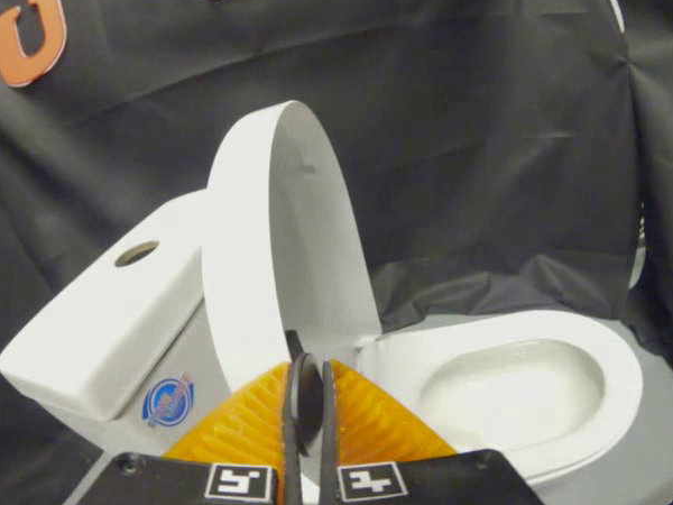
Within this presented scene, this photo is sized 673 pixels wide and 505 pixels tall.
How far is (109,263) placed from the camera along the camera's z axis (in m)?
0.313

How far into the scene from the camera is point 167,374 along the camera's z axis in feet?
0.717

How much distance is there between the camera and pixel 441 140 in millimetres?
927

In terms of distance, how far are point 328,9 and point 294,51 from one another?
5.78 inches

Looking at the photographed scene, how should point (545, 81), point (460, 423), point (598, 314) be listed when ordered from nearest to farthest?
point (460, 423)
point (545, 81)
point (598, 314)

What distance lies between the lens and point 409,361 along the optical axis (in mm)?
495

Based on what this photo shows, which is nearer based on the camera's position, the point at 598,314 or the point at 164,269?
the point at 164,269

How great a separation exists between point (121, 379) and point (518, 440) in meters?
0.559

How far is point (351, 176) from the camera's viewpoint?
956 millimetres

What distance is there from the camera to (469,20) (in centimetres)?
70.4

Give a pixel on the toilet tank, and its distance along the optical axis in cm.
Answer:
(102, 326), 20.1 cm

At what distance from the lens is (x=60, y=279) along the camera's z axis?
1002 mm

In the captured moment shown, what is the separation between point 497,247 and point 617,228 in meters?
0.439

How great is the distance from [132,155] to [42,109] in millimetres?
346

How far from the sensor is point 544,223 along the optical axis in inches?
41.28

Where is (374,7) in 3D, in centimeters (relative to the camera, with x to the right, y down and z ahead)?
(10.2, -66.0, 66.2)

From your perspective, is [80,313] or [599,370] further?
[599,370]

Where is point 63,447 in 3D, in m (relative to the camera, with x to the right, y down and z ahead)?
(-0.935, 0.835, 0.796)

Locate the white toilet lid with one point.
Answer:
(287, 241)

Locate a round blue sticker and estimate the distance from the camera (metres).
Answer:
[167, 401], 0.210 metres
